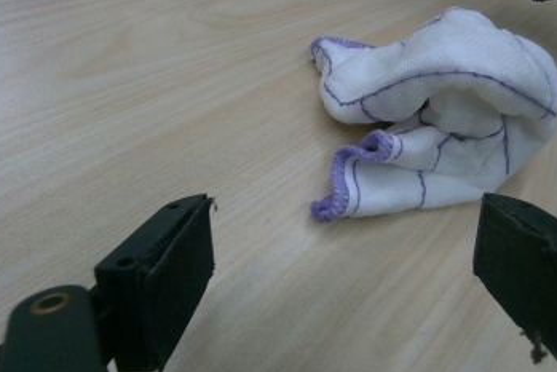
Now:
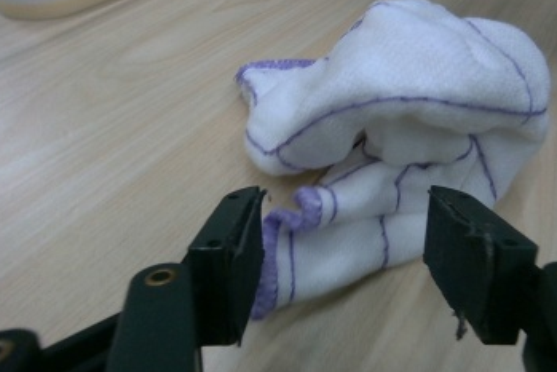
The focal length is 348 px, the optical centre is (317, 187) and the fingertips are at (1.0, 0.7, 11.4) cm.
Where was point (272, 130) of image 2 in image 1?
[350, 87]
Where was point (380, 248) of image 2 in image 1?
[420, 192]
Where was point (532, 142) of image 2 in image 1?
[539, 139]
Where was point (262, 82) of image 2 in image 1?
[335, 53]
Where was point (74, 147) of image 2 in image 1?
[172, 69]
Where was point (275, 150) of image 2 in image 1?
[357, 101]
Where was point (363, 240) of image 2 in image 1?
[408, 183]
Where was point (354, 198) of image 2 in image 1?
[415, 146]
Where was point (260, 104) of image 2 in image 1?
[341, 68]
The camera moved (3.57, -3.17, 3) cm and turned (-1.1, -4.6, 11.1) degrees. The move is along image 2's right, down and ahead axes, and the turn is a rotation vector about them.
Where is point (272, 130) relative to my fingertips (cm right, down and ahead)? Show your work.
Match in image 1: (350, 87)
Lens distortion: small
Corrected for the turn = (350, 87) rotated by (1.1, 4.6, -11.1) degrees = (358, 72)
Shift in x = 358 − 272 = 86 px
Pixels from centre = 358 − 317 = 41 px
Depth = (focal length × move right − pixels from centre × move ahead) / shift = (348 × 3.57 − 41 × 3) / 86 = (1242.36 − 123) / 86 = 1119.36 / 86 = 13.0 cm
Right of the camera = (x − centre x) × depth / focal length = (272 − 317) × 13.0 / 348 = -1.7 cm
Down from the camera = (y − centre y) × depth / focal length = (130 − 187) × 13.0 / 348 = -2.1 cm
Offset = (right, down, depth) − fingertips = (-1.7, -2.1, 13.0) − (1.0, 0.7, 11.4) = (-2.7, -2.8, 1.6) cm
Would the fingertips close on that exact spot? no
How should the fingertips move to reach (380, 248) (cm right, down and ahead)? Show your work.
Match in image 1: (420, 192)
Lens distortion: small
Corrected for the turn = (420, 192) rotated by (1.1, 4.6, -11.1) degrees = (449, 162)
Shift in y = 162 − 248 = -86 px
Pixels from centre = 162 − 187 = -25 px
Depth = (focal length × move down − pixels from centre × move ahead) / shift = (348 × (-3.17) − (-25) × 3) / (-86) = (-1103.16 − (-75)) / (-86) = -1028.16 / (-86) = 12.0 cm
Right of the camera = (x − centre x) × depth / focal length = (380 − 317) × 12.0 / 348 = 2.2 cm
Down from the camera = (y − centre y) × depth / focal length = (248 − 187) × 12.0 / 348 = 2.1 cm
Offset = (right, down, depth) − fingertips = (2.2, 2.1, 12.0) − (1.0, 0.7, 11.4) = (1.2, 1.4, 0.6) cm
Would the fingertips close on that exact spot? maybe
